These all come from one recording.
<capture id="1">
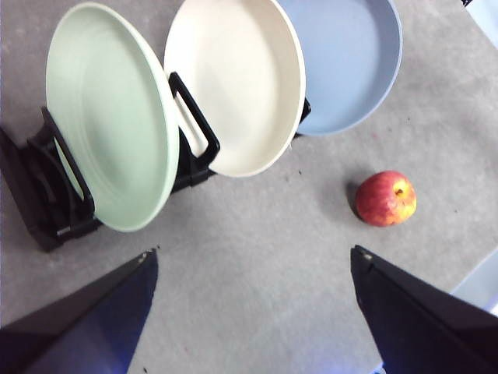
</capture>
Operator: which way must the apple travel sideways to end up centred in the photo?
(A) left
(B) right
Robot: (A)
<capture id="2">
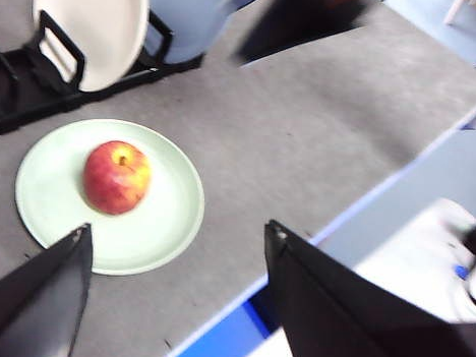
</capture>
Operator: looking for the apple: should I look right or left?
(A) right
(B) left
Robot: (B)
